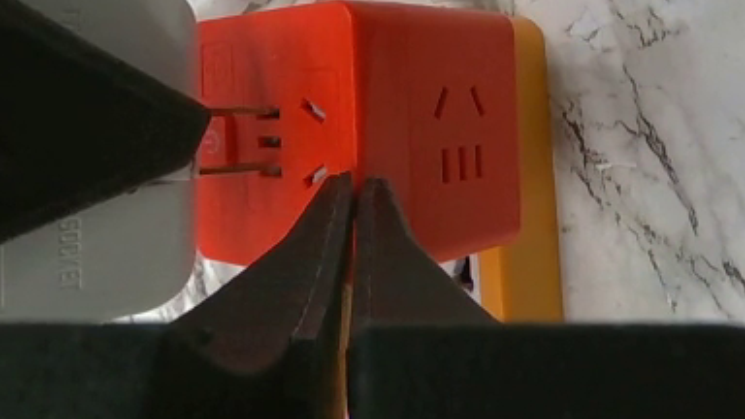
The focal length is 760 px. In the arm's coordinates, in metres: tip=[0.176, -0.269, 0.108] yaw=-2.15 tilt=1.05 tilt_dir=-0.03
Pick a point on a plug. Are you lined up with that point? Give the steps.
Plug: at (109, 262)
Where the gripper would land if lowered vertically: (452, 178)
Gap right in the picture: about -0.028 m
Gap up in the picture: about -0.011 m
Picture right, in the arm's axes = (cos(yaw), sin(yaw)) = (cos(-2.15), sin(-2.15)) = (-0.547, -0.837)
Picture up, in the arm's axes = (-sin(yaw), cos(yaw)) = (0.837, -0.547)
Move = gap right * picture right + gap up * picture up = -0.028 * (-0.547, -0.837) + (-0.011) * (0.837, -0.547) = (0.006, 0.029) m
Target = tip + move = (0.176, -0.269) + (0.006, 0.029) = (0.182, -0.240) m
Length of the move = sqrt(0.006^2 + 0.029^2) = 0.030 m
Lined up (within 0.02 m)? 0.030 >= 0.02, so no
